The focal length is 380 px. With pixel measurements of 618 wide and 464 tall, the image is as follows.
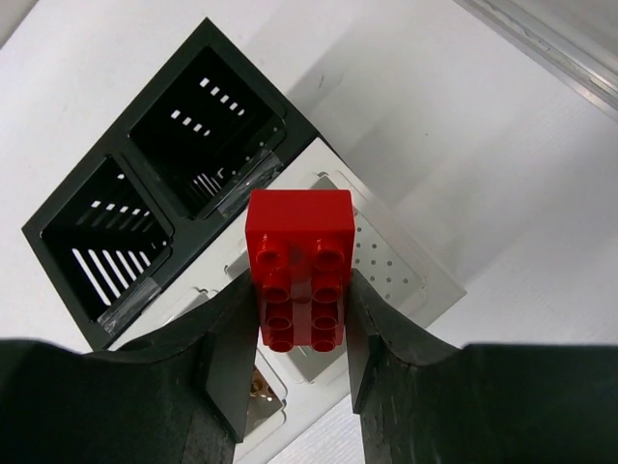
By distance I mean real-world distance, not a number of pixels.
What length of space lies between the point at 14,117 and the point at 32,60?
0.073 meters

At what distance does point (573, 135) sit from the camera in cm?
27.8

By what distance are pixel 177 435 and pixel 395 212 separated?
0.264 meters

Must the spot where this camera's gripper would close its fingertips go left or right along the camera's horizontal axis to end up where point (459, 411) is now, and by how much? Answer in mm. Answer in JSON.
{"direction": "right", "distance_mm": 20}

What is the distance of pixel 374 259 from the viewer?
7.18 inches

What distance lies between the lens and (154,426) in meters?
0.058

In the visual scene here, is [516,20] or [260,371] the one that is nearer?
[260,371]

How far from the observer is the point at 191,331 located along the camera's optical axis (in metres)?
0.085

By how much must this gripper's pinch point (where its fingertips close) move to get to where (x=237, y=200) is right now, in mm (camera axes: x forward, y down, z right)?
(58, -35, -38)

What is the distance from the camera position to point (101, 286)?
257mm

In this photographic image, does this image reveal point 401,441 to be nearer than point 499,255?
Yes

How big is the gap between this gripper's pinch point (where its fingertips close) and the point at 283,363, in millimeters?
63

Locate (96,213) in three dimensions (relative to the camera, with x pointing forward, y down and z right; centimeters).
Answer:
(26.7, -1.2, -15.7)

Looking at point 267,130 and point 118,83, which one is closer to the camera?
point 267,130

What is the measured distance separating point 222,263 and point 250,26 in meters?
0.272

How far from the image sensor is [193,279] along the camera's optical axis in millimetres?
210

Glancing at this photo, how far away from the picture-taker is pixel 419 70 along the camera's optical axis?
1.035 ft

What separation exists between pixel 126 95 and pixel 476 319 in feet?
1.341

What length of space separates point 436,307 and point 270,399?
0.094 m

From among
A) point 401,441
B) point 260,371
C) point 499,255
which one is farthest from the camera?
point 499,255

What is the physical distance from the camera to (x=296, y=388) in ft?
0.610

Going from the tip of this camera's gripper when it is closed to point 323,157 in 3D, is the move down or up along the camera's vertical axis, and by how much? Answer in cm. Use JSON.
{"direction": "up", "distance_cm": 5.6}

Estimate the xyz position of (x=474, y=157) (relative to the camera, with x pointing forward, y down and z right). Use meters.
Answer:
(0.296, -0.057, 0.123)

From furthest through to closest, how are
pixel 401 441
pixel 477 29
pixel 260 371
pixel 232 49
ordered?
pixel 477 29
pixel 232 49
pixel 260 371
pixel 401 441

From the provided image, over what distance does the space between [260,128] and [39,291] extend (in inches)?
12.38

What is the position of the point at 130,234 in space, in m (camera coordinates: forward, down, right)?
(0.311, 0.004, -0.154)

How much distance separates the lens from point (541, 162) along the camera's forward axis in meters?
0.282
